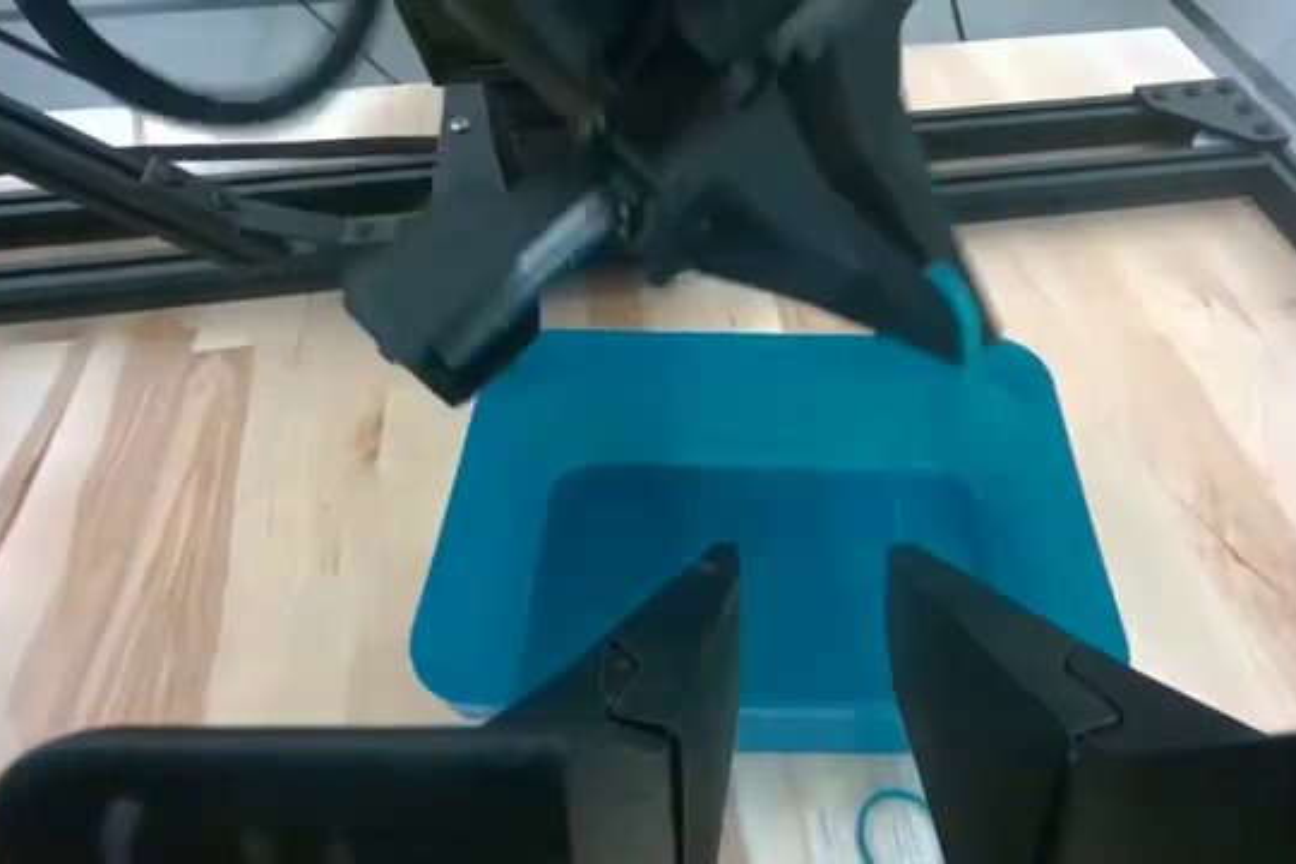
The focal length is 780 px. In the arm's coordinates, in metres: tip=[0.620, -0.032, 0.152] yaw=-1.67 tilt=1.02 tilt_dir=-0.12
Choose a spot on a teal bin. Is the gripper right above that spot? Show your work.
Teal bin: pixel (822, 447)
Going straight down, the gripper lands at: (765, 822)
Gap right in the picture ≈ 0.023 m
Gap up in the picture ≈ 0.127 m
Picture right, in the arm's axes = (cos(yaw), sin(yaw)) = (cos(-1.67), sin(-1.67)) = (-0.099, -0.995)
Picture up, in the arm's axes = (-sin(yaw), cos(yaw)) = (0.995, -0.099)
Move = gap right × picture right + gap up × picture up = 0.023 × (-0.099, -0.995) + 0.127 × (0.995, -0.099) = (0.124, -0.035) m
Goal = tip + move = (0.620, -0.032) + (0.124, -0.035) = (0.744, -0.067) m
Length of the move = √(0.124² + (-0.035)²) = 0.129 m
Lined up (within 0.02 m)? 0.129 ≥ 0.02, so no
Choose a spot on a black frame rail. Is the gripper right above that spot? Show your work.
Black frame rail: pixel (1179, 142)
Going straight down, the gripper lands at: (765, 822)
Gap right in the picture ≈ 0.234 m
Gap up in the picture ≈ 0.341 m
Picture right, in the arm's axes = (cos(yaw), sin(yaw)) = (cos(-1.67), sin(-1.67)) = (-0.099, -0.995)
Picture up, in the arm's axes = (-sin(yaw), cos(yaw)) = (0.995, -0.099)
Move = gap right × picture right + gap up × picture up = 0.234 × (-0.099, -0.995) + 0.341 × (0.995, -0.099) = (0.316, -0.267) m
Goal = tip + move = (0.620, -0.032) + (0.316, -0.267) = (0.936, -0.299) m
Length of the move = √(0.316² + (-0.267)²) = 0.414 m
Lined up (within 0.02 m)? 0.414 ≥ 0.02, so no
